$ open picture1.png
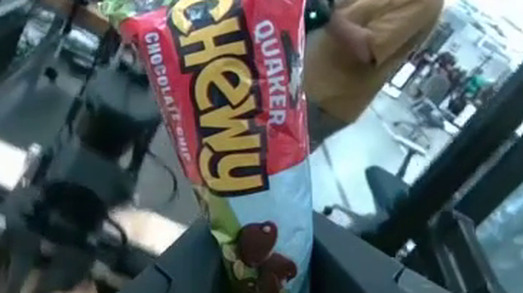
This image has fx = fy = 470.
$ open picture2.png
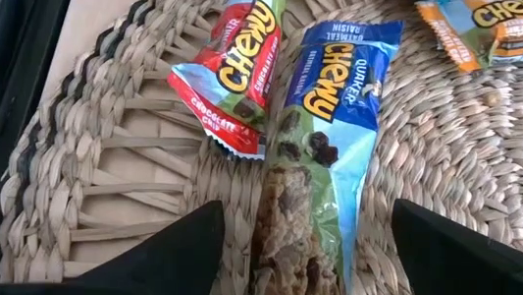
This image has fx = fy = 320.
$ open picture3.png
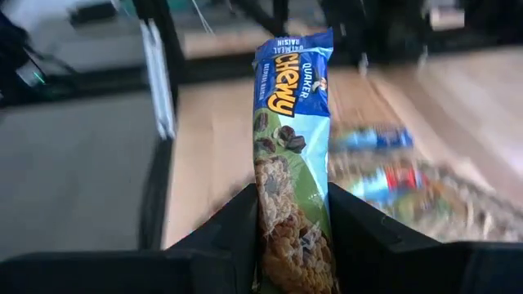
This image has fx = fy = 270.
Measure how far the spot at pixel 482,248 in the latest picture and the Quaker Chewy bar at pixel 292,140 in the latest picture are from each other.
about 0.06 m

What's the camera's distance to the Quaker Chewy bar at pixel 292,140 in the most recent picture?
about 0.09 m

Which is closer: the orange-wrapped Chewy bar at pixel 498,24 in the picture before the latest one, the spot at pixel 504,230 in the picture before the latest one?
the spot at pixel 504,230 in the picture before the latest one

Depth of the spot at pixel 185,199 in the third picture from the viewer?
about 0.30 m

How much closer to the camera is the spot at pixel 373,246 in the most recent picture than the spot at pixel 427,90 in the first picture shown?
4.35 m

